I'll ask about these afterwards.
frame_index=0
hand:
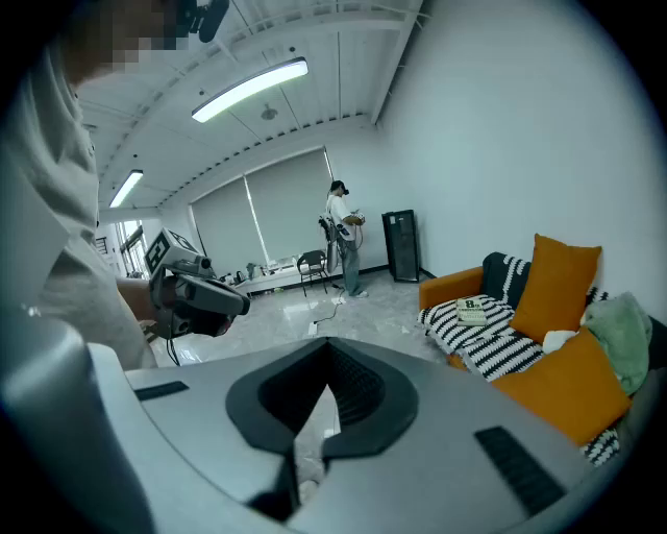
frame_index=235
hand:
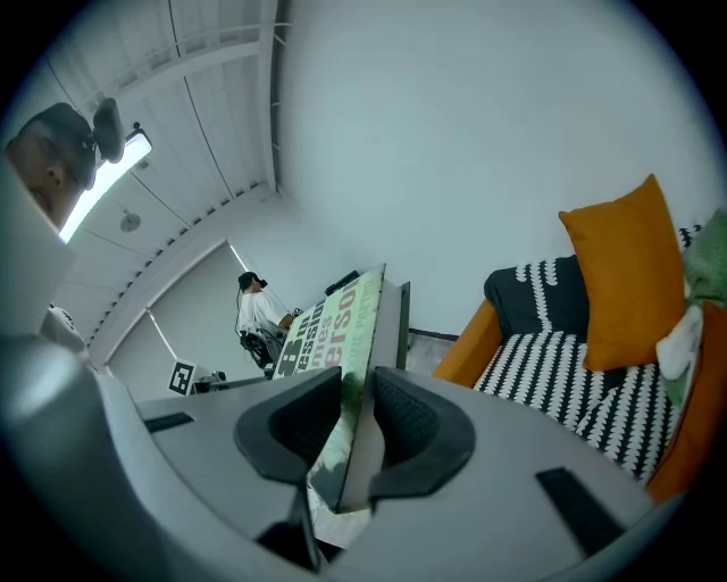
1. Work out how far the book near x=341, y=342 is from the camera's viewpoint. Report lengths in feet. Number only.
0.4
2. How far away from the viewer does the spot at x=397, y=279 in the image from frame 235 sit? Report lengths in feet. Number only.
5.2
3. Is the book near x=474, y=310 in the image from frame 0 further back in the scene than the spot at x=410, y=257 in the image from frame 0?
No.
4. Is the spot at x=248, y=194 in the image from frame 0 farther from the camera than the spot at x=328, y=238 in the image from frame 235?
Yes.
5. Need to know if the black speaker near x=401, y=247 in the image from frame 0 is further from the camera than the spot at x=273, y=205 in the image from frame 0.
No.
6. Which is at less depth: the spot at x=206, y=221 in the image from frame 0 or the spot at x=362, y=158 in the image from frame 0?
spot at x=362, y=158 in the image from frame 0
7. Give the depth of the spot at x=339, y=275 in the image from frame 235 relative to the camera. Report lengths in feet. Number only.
8.1
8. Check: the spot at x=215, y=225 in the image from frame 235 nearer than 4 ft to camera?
No.
